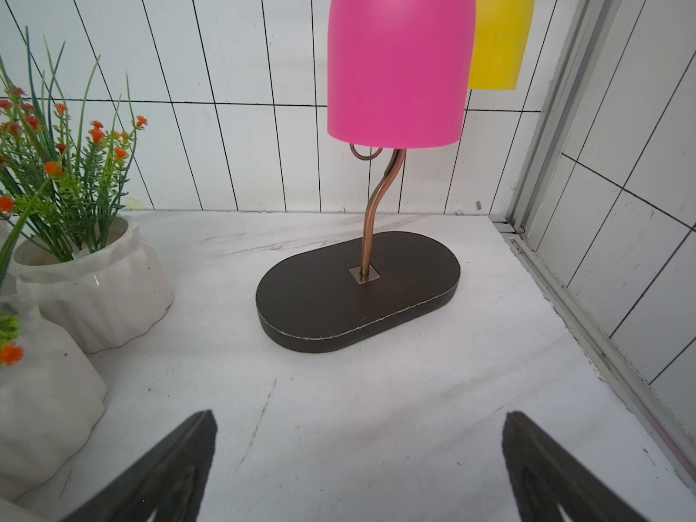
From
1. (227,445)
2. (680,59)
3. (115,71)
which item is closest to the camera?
(227,445)

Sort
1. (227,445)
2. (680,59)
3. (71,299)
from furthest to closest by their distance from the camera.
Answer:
(680,59), (71,299), (227,445)

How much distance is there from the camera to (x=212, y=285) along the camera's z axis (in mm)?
317

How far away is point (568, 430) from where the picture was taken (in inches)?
7.68

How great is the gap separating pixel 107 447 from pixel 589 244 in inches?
19.09

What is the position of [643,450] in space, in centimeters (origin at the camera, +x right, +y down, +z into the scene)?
(19.3, 11.5, 18.4)

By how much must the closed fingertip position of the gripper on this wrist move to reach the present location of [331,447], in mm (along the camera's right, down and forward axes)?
(-15, 63, 96)

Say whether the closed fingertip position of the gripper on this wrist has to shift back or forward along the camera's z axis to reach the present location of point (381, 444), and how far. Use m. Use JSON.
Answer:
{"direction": "forward", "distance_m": 0.097}

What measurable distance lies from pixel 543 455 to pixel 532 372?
0.19 meters

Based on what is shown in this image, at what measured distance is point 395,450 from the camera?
0.620ft

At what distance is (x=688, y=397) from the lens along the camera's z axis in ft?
0.76

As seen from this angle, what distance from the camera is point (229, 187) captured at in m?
0.46

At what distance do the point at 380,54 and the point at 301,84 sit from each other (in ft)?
0.93

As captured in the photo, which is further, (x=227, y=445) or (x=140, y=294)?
(x=140, y=294)

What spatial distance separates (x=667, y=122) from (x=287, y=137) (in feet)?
1.36

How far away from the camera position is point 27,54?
0.37m

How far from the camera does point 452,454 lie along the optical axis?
0.19 m

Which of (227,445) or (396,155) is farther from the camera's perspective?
(396,155)

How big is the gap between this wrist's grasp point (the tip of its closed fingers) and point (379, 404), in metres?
0.13

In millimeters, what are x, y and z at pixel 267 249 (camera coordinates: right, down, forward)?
(-100, -14, 368)

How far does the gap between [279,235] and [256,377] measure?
199mm

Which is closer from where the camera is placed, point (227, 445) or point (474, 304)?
point (227, 445)

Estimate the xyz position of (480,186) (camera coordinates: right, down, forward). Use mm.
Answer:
(206, -108, 446)

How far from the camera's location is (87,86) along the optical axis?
38.4 centimetres

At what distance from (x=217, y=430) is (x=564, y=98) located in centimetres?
49.7

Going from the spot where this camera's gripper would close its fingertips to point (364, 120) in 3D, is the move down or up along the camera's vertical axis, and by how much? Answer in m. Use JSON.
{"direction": "up", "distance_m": 0.119}

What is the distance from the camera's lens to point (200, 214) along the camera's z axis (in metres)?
0.43
